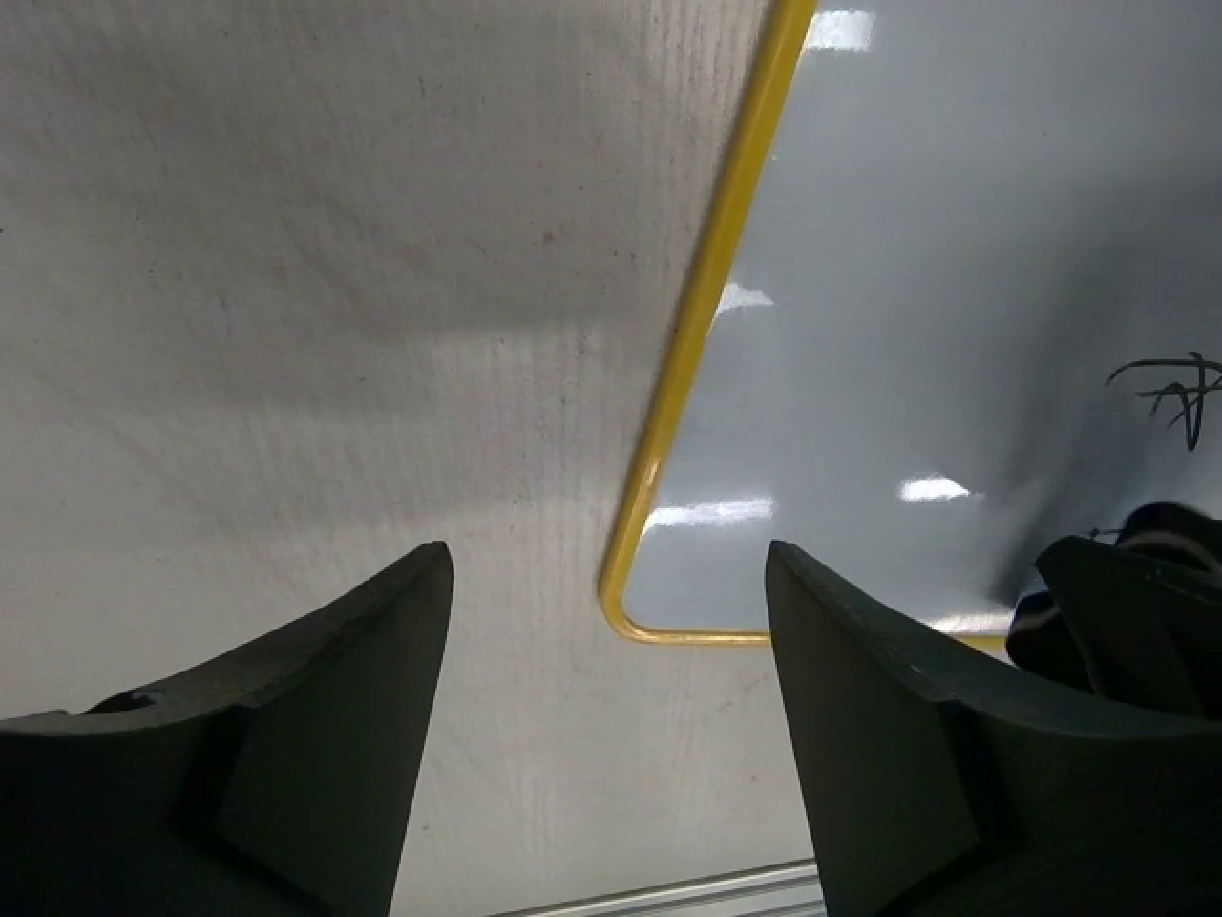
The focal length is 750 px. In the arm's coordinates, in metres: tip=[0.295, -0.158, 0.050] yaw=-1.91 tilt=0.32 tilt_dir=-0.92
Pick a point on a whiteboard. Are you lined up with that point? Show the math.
Whiteboard: pixel (982, 220)
Where the gripper would land: (577, 440)
Offset right in the image ≈ 0.093 m
Offset up in the image ≈ 0.050 m
Image right, in the arm's axes = (cos(yaw), sin(yaw)) = (cos(-1.91), sin(-1.91)) = (-0.333, -0.943)
Image up, in the arm's axes = (-sin(yaw), cos(yaw)) = (0.943, -0.333)
Move = offset right × image right + offset up × image up = 0.093 × (-0.333, -0.943) + 0.050 × (0.943, -0.333) = (0.016, -0.104) m
Target = tip + move = (0.295, -0.158) + (0.016, -0.104) = (0.311, -0.262) m
Distance to move = √(0.016² + (-0.104)²) = 0.105 m
Lined up (within 0.02 m)? 0.105 ≥ 0.02, so no
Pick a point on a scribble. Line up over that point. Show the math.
Scribble: pixel (1190, 396)
Where the gripper would land: (577, 440)
Offset right in the image ≈ 0.176 m
Offset up in the image ≈ -0.005 m (measured in the arm's xy plane; from this camera angle, the point appears above the landing spot)
Image right, in the arm's axes = (cos(yaw), sin(yaw)) = (cos(-1.91), sin(-1.91)) = (-0.333, -0.943)
Image up, in the arm's axes = (-sin(yaw), cos(yaw)) = (0.943, -0.333)
Move = offset right × image right + offset up × image up = 0.176 × (-0.333, -0.943) + (-0.005) × (0.943, -0.333) = (-0.063, -0.164) m
Target = tip + move = (0.295, -0.158) + (-0.063, -0.164) = (0.232, -0.322) m
Distance to move = √((-0.063)² + (-0.164)²) = 0.176 m
Lined up before moving (within 0.02 m)? 0.176 ≥ 0.02, so no
